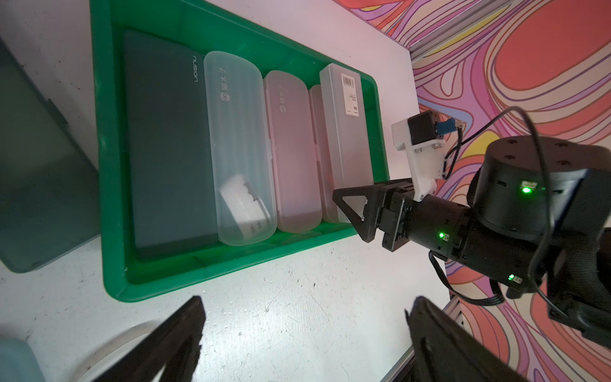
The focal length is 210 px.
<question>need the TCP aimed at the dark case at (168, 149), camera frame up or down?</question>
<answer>up</answer>
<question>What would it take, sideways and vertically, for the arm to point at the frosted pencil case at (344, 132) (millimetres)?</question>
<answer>58 millimeters to the right and 11 millimeters up</answer>
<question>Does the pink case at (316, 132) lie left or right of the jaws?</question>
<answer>right</answer>
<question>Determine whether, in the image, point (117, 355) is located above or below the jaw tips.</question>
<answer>below</answer>
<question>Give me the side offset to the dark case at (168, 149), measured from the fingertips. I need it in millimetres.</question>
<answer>131 millimeters to the left</answer>
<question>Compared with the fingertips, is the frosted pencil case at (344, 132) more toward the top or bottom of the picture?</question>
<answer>top</answer>
